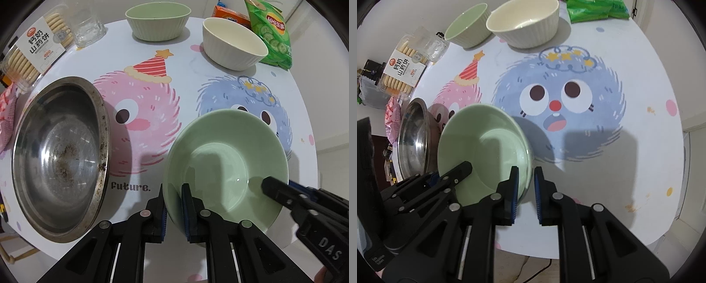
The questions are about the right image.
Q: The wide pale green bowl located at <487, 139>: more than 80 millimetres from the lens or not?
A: yes
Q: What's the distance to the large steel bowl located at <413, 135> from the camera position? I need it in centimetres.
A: 24.7
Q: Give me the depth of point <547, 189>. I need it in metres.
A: 0.087
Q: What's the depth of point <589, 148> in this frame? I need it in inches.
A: 5.6
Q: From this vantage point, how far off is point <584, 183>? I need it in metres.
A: 0.140
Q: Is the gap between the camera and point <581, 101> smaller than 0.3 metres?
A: yes
